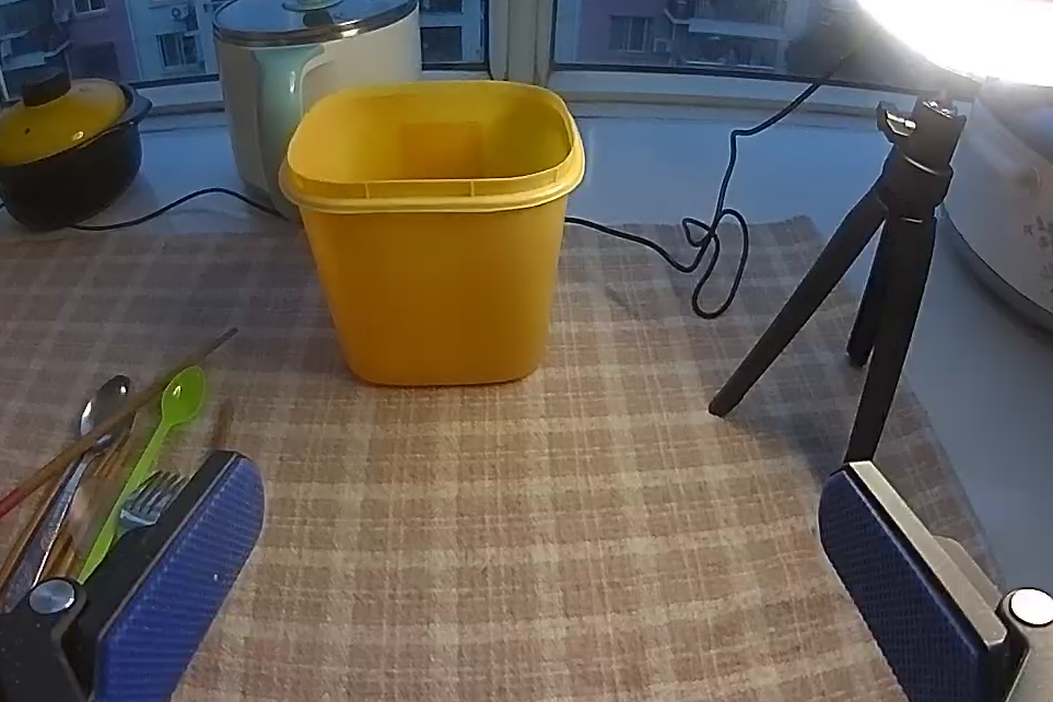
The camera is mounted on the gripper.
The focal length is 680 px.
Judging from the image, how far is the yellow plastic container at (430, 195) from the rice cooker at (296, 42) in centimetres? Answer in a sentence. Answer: The distance from the yellow plastic container at (430, 195) to the rice cooker at (296, 42) is 22.4 centimetres.
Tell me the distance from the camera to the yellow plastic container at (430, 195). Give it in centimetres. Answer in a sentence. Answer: The yellow plastic container at (430, 195) has a depth from the camera of 28.7 centimetres.
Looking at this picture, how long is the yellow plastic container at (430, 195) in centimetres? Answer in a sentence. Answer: Tip to tip, the yellow plastic container at (430, 195) measures about 17.2 centimetres.
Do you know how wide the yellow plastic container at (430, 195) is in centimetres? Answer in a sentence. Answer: The real width of the yellow plastic container at (430, 195) is roughly 12.0 centimetres.
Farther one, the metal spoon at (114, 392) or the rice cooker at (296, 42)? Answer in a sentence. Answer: Between the rice cooker at (296, 42) and the metal spoon at (114, 392), the one that lies farther from the camera is the rice cooker.
